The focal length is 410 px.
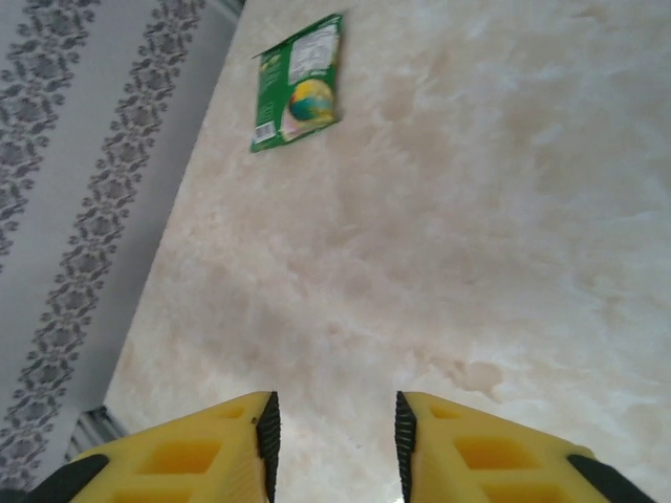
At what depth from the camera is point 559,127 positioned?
0.33 metres

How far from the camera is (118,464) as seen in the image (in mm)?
61

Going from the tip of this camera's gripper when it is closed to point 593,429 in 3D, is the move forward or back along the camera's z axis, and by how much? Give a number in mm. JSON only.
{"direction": "forward", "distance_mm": 182}

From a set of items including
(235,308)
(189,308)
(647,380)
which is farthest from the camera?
(189,308)

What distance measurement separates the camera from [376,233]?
1.352ft

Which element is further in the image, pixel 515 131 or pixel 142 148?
pixel 142 148

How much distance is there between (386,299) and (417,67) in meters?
0.24

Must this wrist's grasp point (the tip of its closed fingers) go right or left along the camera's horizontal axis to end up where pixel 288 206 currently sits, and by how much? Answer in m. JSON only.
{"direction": "left", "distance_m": 0.056}

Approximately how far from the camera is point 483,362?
32.6cm

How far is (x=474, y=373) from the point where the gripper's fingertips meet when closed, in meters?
0.27

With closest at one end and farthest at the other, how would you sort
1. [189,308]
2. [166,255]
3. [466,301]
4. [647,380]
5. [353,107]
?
[647,380] → [466,301] → [353,107] → [189,308] → [166,255]

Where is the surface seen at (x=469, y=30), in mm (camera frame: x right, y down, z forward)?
(130, -220, 399)

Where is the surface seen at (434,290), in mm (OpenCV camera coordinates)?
(87, 31, 364)

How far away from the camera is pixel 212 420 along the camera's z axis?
0.248 ft

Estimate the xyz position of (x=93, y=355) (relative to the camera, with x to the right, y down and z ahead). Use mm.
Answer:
(-392, 162, 662)

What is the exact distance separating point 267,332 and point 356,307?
121 mm

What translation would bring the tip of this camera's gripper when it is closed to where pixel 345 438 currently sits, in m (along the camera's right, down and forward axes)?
(0.008, 0.134, 0.289)

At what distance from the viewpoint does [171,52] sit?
25.22 inches

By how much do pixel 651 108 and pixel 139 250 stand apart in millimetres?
679

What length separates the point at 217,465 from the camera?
0.202 ft

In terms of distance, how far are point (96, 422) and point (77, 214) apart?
0.33 metres

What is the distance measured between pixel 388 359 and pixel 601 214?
0.21 meters

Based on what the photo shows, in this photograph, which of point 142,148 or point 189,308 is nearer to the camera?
point 189,308

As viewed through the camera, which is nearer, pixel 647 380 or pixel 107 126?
pixel 647 380

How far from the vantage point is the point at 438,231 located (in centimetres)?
37.3

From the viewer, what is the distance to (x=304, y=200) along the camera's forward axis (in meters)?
0.48

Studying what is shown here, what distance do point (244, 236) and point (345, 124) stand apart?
0.19 metres
